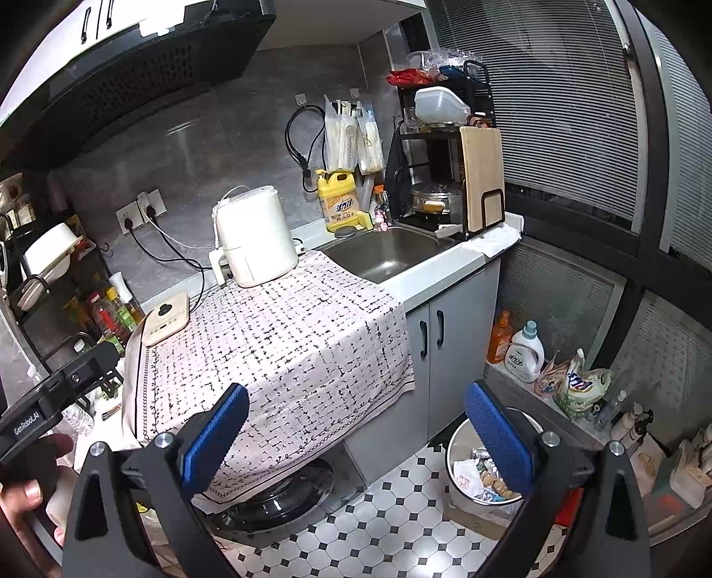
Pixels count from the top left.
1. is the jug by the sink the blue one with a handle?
No, the jug with a handle by the sink is yellow.
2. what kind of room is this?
a small home kitchen
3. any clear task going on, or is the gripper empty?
no clear task, gripper looks empty
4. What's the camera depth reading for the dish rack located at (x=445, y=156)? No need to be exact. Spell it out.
Ninety-four centimetres
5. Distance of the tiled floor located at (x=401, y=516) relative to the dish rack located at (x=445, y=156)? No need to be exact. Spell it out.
One hundred fifty-two centimetres
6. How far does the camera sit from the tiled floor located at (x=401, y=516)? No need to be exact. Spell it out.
Ninety-one centimetres
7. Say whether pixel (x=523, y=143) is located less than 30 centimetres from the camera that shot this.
No
